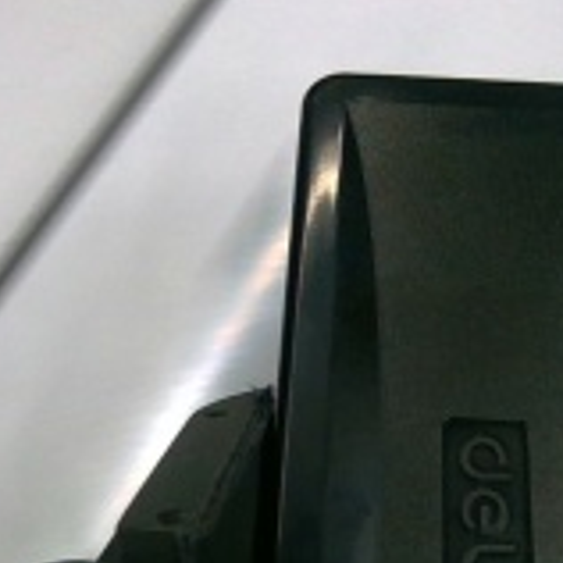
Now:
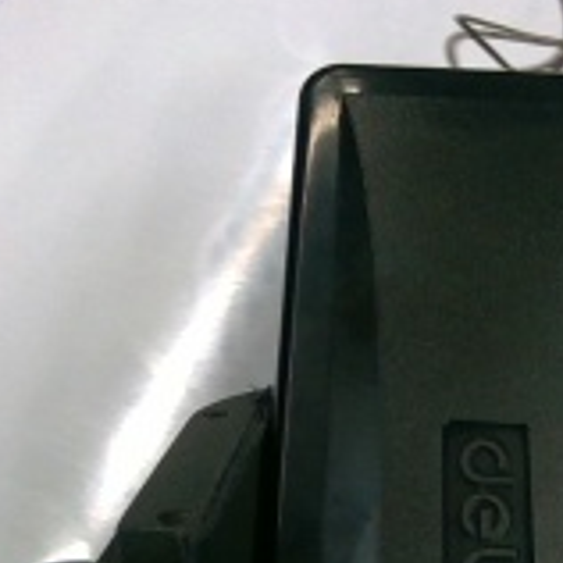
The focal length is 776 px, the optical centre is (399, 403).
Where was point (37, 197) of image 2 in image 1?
[175, 347]
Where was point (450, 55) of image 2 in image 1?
out of view
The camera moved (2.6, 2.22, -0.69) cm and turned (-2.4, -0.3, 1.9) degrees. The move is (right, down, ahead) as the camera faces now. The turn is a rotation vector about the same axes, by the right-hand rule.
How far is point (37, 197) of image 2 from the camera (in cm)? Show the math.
In image 1: (175, 347)
Lens distortion: small
Corrected for the turn = (175, 347) rotated by (2.4, 0.3, -1.9) degrees = (176, 322)
Parallax in x = 176 - 37 = 139 px
Pixels from centre = 176 - 399 = -223 px
Depth = (focal length * move right - pixels from centre * move ahead) / parallax = (776 * 2.6 - (-223) * (-0.69)) / 139 = (2017.6 - 153.87) / 139 = 1863.73 / 139 = 13.4 cm
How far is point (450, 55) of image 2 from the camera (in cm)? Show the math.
In image 1: out of view, so can't triangulate
Depth ~ 14.5 cm
